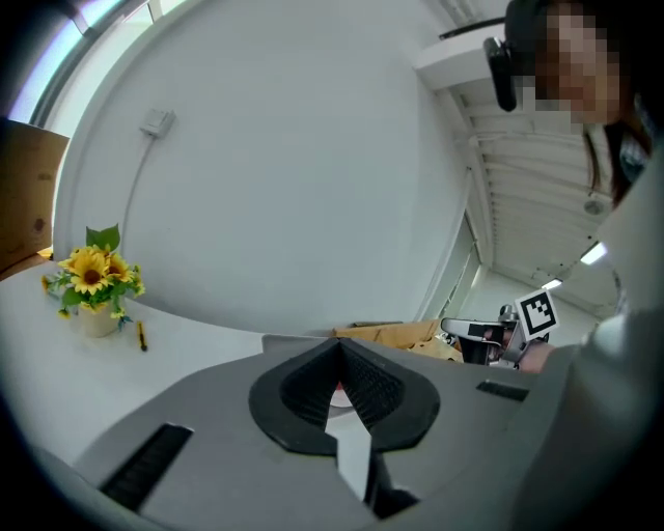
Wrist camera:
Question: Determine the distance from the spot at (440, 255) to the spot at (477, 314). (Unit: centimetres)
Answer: About 415.1 centimetres

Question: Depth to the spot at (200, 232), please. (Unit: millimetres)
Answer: About 389 millimetres

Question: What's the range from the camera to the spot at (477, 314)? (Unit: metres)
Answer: About 3.479 metres

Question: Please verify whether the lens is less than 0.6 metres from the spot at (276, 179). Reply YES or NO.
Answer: YES

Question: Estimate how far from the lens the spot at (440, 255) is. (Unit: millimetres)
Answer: About 1285 millimetres

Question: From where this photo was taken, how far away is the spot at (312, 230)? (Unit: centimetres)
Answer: About 58.1 centimetres

